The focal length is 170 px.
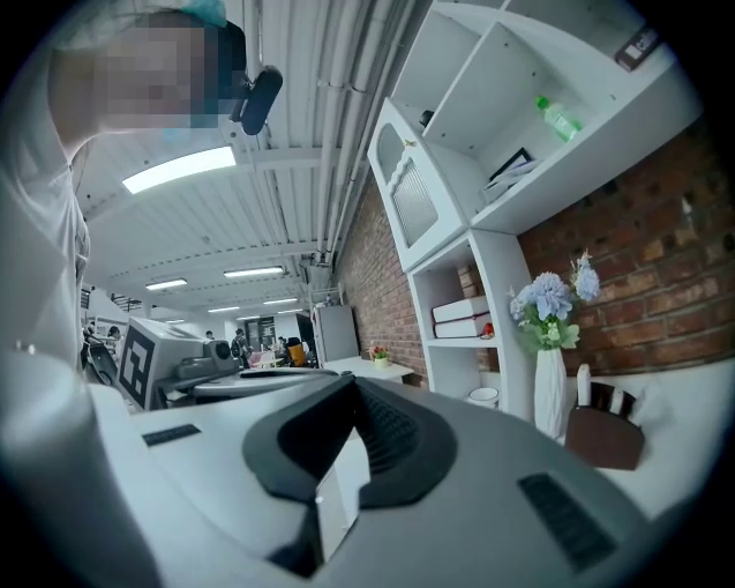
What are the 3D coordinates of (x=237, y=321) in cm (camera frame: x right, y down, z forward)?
(-300.5, 65.0, 341.6)

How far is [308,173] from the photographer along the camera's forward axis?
174.4 centimetres

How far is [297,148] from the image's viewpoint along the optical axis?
1382 millimetres

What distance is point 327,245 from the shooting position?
286.8cm

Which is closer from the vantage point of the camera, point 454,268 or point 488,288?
point 488,288

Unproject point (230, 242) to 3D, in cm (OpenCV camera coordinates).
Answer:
(-240.0, -92.0, 249.2)

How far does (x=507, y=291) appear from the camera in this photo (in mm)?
338

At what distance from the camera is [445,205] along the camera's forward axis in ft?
1.236

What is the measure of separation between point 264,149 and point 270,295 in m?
3.105

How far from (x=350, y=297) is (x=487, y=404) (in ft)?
8.544

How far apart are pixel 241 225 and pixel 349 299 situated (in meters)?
2.119

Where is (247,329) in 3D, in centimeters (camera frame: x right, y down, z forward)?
(-272.2, 82.6, 343.6)

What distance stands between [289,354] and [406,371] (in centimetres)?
315.3

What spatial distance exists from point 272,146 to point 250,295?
10.724 feet

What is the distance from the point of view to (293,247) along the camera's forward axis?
308.3 cm

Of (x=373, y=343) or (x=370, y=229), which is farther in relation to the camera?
(x=373, y=343)

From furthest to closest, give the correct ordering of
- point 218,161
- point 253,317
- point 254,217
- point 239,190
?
point 253,317 > point 254,217 > point 239,190 > point 218,161

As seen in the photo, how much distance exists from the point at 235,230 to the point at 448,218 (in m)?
3.097

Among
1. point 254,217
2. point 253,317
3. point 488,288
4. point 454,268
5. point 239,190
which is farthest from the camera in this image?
point 253,317

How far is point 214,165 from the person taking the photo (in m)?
0.915

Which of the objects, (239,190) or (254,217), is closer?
(239,190)

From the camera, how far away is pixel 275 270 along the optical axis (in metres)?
3.093

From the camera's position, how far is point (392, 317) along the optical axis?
1.477 metres
